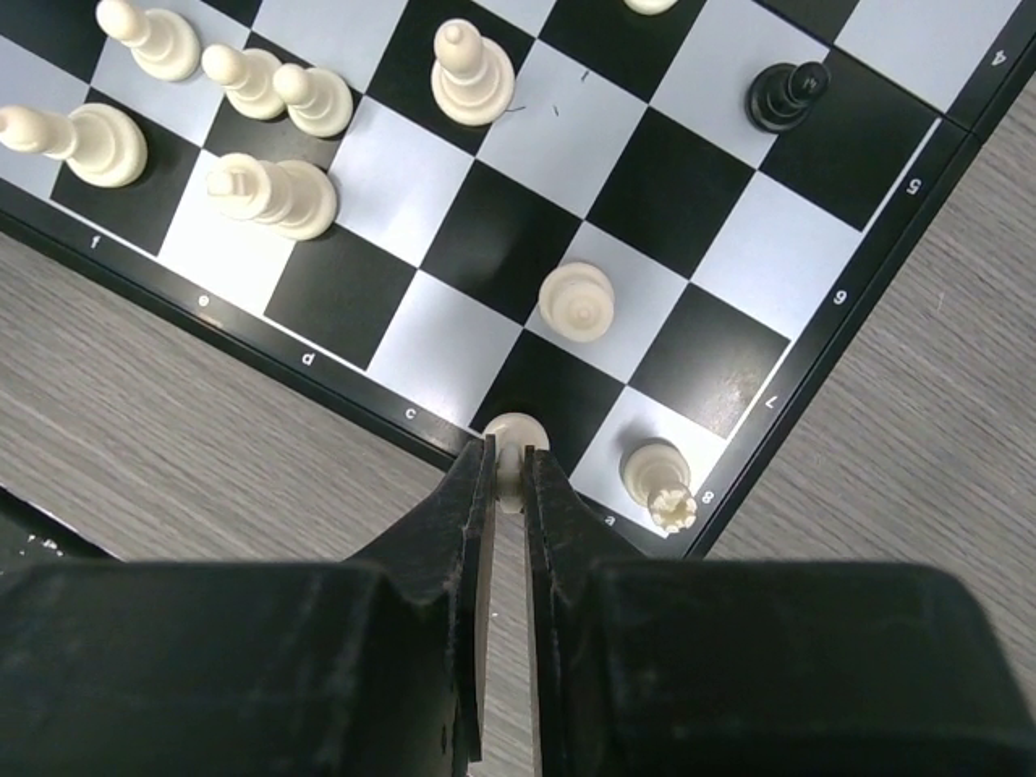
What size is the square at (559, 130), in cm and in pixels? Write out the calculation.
Real span: about 3.1 cm
Opposite edges: (527, 187), (592, 73)
Span in pixels = sqrt((592 - 527)^2 + (187 - 73)^2) = 131 px
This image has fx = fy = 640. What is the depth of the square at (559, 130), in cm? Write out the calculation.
Distance from the camera = focal length * real span / span in pixels = 640 * 3.1 / 131 = 15.1 cm
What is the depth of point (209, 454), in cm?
19.6
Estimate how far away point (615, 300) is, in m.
0.16
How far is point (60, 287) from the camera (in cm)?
18.6
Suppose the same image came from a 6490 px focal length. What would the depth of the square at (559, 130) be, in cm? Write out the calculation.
Distance from the camera = focal length * real span / span in pixels = 6490 * 3.1 / 131 = 153.6 cm
